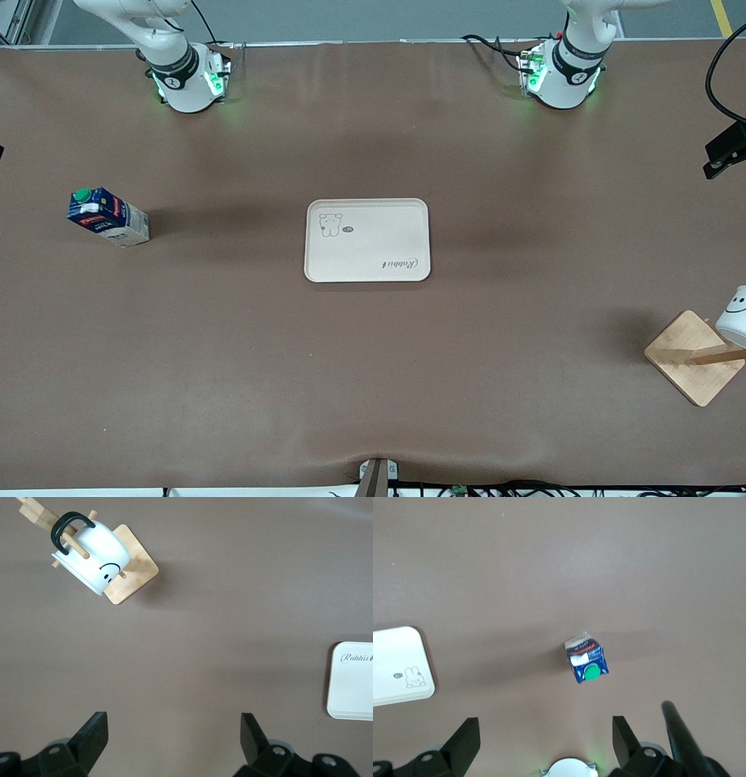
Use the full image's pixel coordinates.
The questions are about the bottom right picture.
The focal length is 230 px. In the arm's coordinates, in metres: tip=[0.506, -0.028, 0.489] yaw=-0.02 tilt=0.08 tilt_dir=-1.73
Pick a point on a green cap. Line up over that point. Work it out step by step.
Green cap: at (592, 672)
Spot straight below the gripper: (557, 625)
Error right in the image ~ 0.072 m
Error up in the image ~ -0.068 m
Image right, in the arm's axes = (cos(yaw), sin(yaw)) = (cos(-0.02), sin(-0.02)) = (1.000, -0.020)
Image up, in the arm's axes = (-sin(yaw), cos(yaw)) = (0.020, 1.000)
Move = error right * image right + error up * image up = 0.072 * (1.000, -0.020) + (-0.068) * (0.020, 1.000) = (0.071, -0.069) m
Goal = tip + move = (0.506, -0.028) + (0.071, -0.069) = (0.577, -0.097) m
Distance to move = sqrt(0.071**2 + (-0.069)**2) = 0.099 m
Lined up before the move (within 0.02 m)? 0.099 >= 0.02, so no
